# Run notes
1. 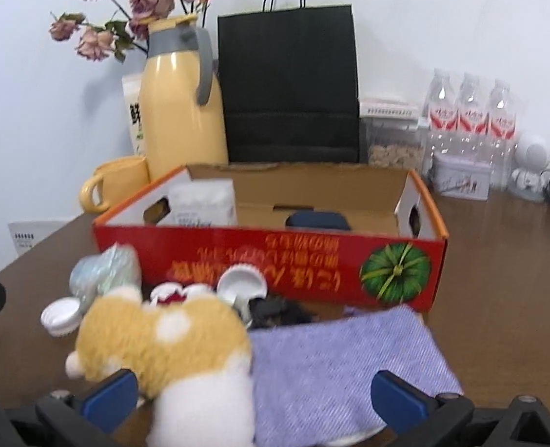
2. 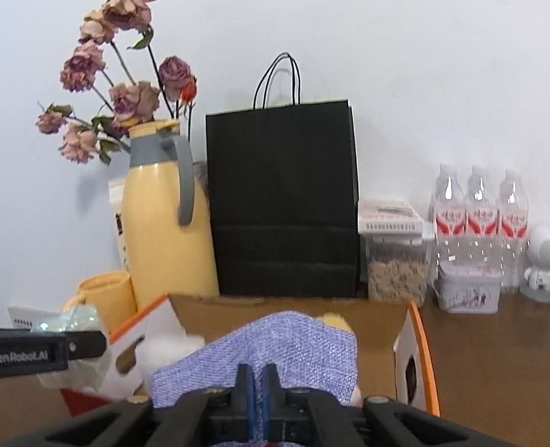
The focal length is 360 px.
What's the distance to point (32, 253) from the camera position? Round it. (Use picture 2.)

It's roughly 38 inches from the lens.

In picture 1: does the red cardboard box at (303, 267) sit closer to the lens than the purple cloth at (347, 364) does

No

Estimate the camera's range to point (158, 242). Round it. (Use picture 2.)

The camera is 20 inches from point (158, 242).

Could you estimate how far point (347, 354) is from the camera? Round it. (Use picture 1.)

Roughly 9 inches.

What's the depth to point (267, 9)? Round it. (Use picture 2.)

The depth is 25 inches.

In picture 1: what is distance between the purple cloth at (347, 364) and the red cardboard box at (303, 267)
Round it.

Looks like 4 inches.

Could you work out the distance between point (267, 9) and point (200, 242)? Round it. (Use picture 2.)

They're about 19 inches apart.

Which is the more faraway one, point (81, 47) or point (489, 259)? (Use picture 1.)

It's point (81, 47).

